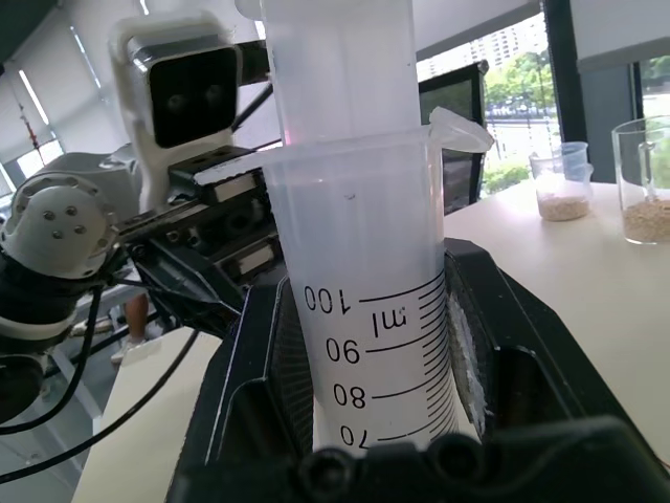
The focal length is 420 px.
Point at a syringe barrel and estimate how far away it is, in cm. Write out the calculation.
Location: (342, 57)
Opposite edges: (272, 72), (415, 62)
Size in pixels = √((415 - 272)² + (72 - 62)²) = 143 px
True size ≈ 2.6 cm
Distance from the camera = focal length · true size / size in pixels = 420 · 2.6 / 143 = 7.6 cm
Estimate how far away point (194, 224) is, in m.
0.143
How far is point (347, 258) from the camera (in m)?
0.074
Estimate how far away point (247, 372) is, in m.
0.062
